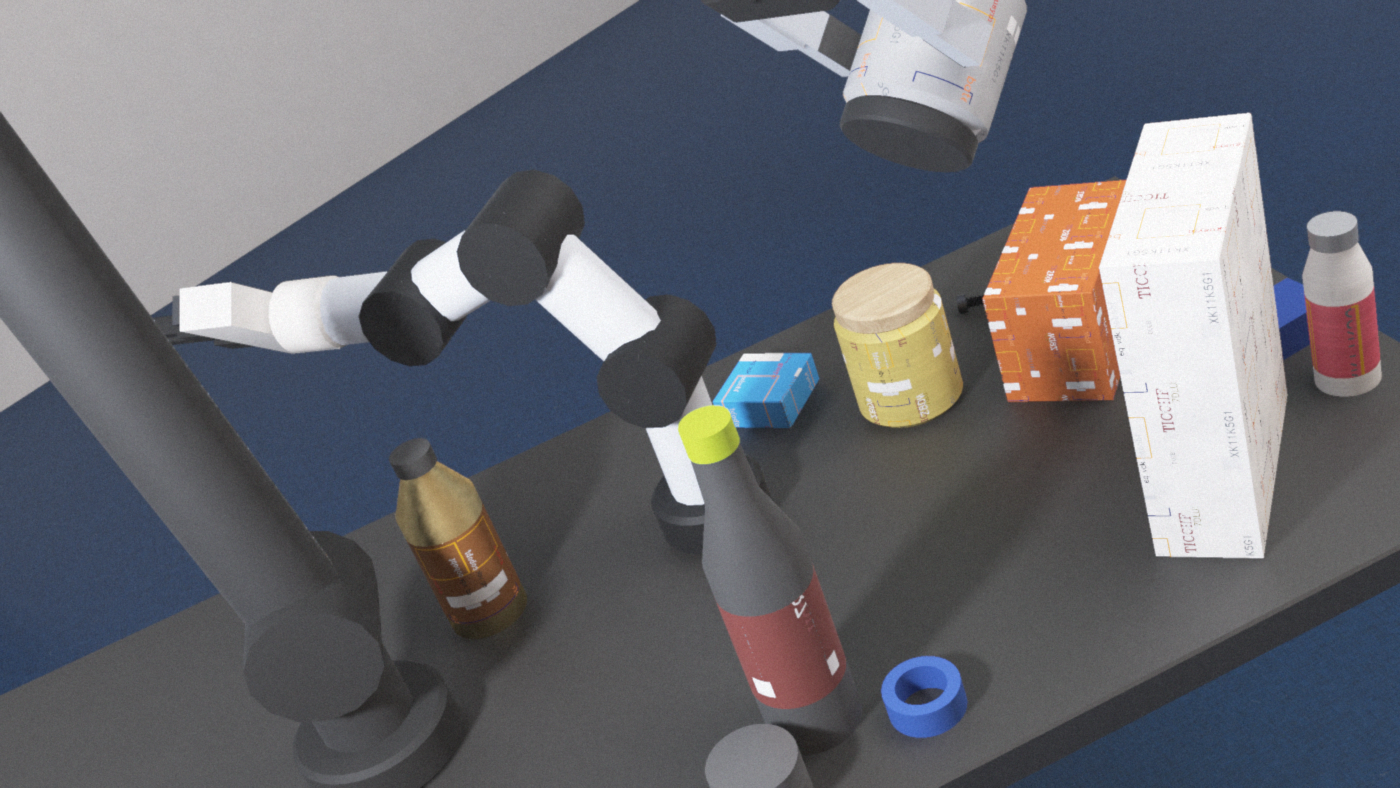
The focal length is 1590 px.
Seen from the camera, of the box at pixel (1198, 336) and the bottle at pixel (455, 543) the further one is the bottle.
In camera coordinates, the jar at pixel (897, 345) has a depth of 1.15 m.
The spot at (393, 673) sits 1.04 m from the camera.
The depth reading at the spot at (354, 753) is 1.03 m.
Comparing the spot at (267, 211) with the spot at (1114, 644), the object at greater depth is the spot at (267, 211).
